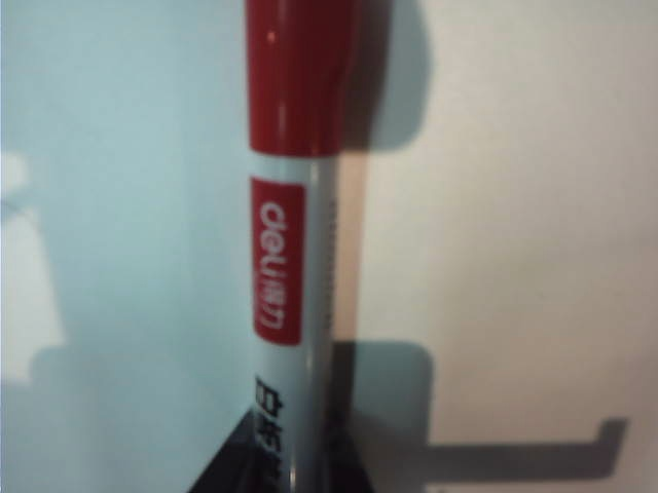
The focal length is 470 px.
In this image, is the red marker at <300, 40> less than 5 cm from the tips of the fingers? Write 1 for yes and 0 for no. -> 0
